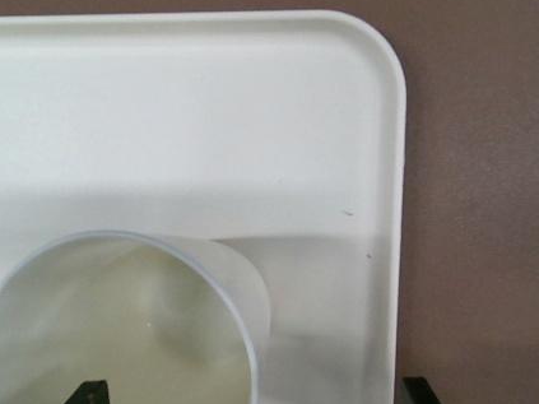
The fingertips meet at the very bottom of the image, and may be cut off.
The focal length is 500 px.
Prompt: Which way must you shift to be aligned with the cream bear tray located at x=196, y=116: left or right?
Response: Pretty sure it's left.

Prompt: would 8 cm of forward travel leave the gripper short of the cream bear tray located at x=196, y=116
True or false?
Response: False

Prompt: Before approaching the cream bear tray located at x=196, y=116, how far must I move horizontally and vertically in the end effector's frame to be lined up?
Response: Move the gripper 2.6 cm to the left and 9.2 cm up.

